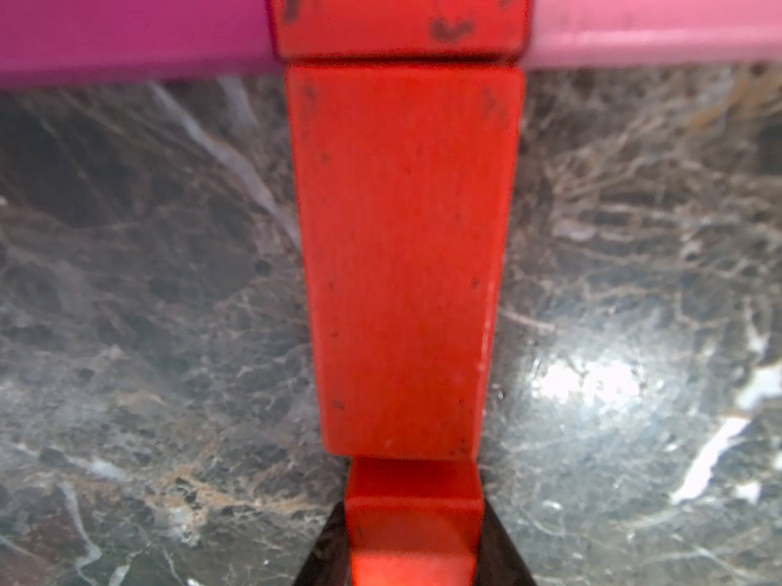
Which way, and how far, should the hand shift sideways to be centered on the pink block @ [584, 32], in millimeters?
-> Right by 20 millimeters
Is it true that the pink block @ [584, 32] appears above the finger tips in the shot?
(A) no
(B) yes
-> (B) yes
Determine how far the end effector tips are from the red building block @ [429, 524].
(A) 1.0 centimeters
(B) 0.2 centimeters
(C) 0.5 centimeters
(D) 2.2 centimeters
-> (D) 2.2 centimeters
